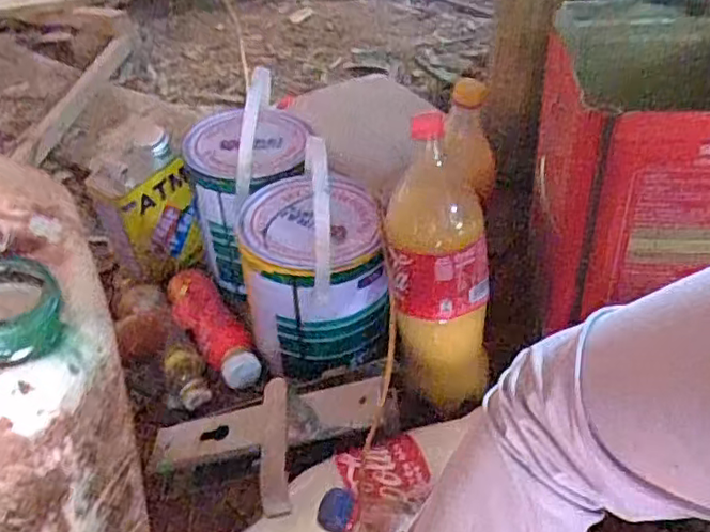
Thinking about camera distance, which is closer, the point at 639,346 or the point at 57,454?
the point at 639,346

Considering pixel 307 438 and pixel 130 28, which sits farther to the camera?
pixel 130 28

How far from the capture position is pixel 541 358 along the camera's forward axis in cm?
32.4

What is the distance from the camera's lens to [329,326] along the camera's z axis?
0.678 meters

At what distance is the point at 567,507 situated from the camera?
1.029 feet

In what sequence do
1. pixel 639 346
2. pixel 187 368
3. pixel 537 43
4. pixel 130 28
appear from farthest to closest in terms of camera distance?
pixel 130 28 → pixel 537 43 → pixel 187 368 → pixel 639 346

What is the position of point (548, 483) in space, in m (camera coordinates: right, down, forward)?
(0.088, 0.099, 0.308)

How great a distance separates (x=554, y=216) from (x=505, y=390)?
1.175 ft

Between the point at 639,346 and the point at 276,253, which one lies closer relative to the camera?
the point at 639,346

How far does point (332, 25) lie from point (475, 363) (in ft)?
3.386

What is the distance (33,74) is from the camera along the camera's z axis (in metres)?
1.206

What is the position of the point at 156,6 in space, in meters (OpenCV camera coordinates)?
(-0.413, -0.541, 1.434)

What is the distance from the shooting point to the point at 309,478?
0.574m

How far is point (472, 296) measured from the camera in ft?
2.093

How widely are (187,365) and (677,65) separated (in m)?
0.617

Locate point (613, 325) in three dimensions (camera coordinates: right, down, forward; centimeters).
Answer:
(11.3, 2.6, 29.8)

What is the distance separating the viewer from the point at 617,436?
257 millimetres

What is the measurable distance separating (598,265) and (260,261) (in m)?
0.305

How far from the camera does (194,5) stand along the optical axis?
147.5 cm

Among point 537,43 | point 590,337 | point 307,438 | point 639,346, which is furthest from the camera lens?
point 537,43

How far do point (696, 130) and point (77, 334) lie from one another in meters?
0.447

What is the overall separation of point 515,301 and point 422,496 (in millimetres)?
219

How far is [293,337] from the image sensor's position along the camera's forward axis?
0.691 meters
